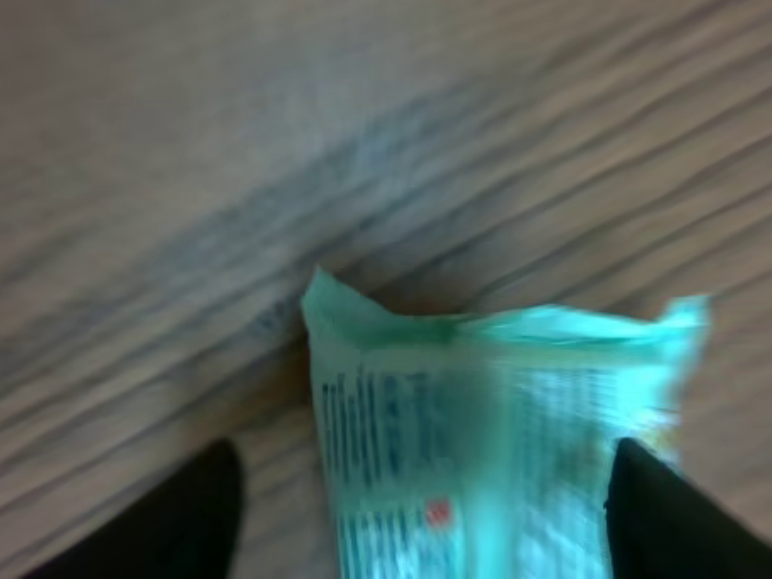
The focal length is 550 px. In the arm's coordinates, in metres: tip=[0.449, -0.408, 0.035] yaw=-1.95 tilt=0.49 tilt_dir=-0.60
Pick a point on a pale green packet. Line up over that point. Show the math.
Pale green packet: pixel (478, 407)
Where the gripper would land: (403, 453)
Offset right in the image ≈ 0.014 m
Offset up in the image ≈ 0.009 m
Image right, in the arm's axes = (cos(yaw), sin(yaw)) = (cos(-1.95), sin(-1.95)) = (-0.370, -0.929)
Image up, in the arm's axes = (-sin(yaw), cos(yaw)) = (0.929, -0.370)
Move = offset right × image right + offset up × image up = 0.014 × (-0.370, -0.929) + 0.009 × (0.929, -0.370) = (0.003, -0.016) m
Target = tip + move = (0.449, -0.408) + (0.003, -0.016) = (0.452, -0.424) m
Distance to move = √(0.003² + (-0.016)²) = 0.016 m
Lined up before the move (within 0.02 m)? 0.016 < 0.02, so yes
